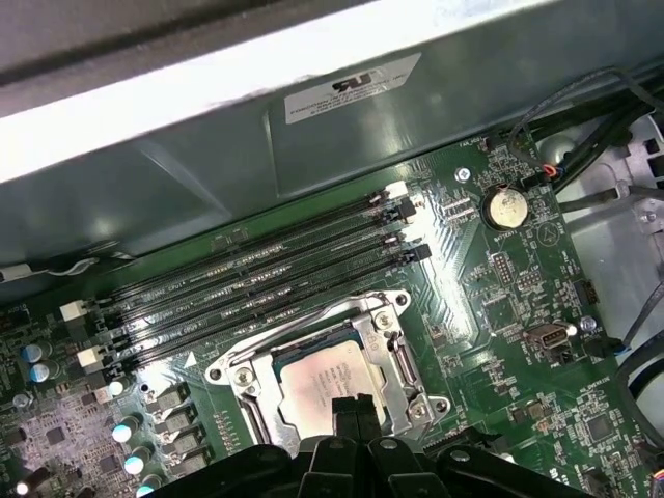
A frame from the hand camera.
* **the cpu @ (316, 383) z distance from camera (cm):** 18.8
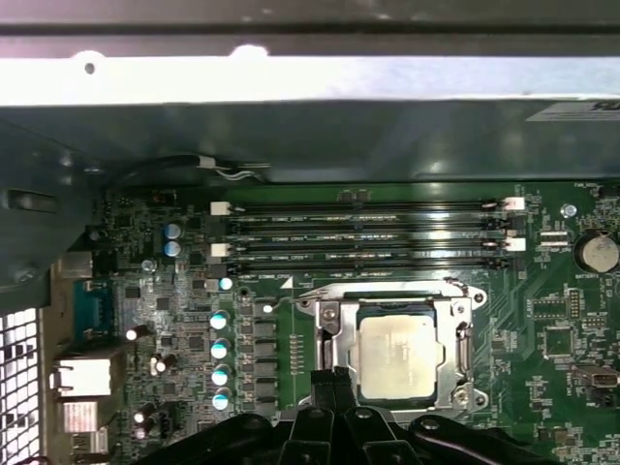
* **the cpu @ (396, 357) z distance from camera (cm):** 19.9
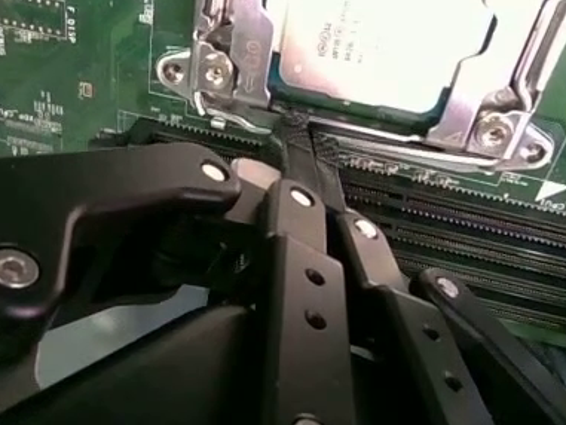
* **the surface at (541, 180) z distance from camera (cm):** 15.5
